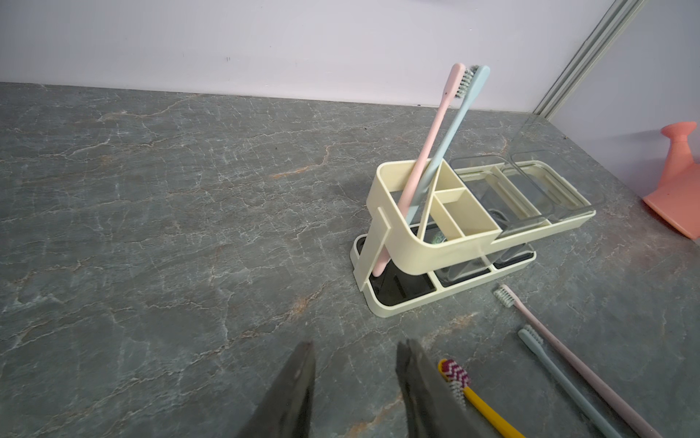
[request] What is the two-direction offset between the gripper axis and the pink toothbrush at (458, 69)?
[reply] Aligning the claw with the pink toothbrush at (458, 69) in the gripper frame takes 7.7cm to the right and 9.6cm up.
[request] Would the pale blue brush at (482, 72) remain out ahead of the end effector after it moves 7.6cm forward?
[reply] Yep.
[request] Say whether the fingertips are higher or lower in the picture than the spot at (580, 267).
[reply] In the picture, the fingertips appear lower than the spot at (580, 267).
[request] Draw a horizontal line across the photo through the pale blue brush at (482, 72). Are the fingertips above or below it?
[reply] In the photo, the fingertips are below the pale blue brush at (482, 72).
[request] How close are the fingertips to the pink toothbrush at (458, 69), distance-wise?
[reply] From the end effector fingertips to the pink toothbrush at (458, 69) it is 19.0cm.
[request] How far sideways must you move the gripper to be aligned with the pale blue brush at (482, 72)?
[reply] To line the gripper up with the pale blue brush at (482, 72), it needs to move 9.8cm to the right.
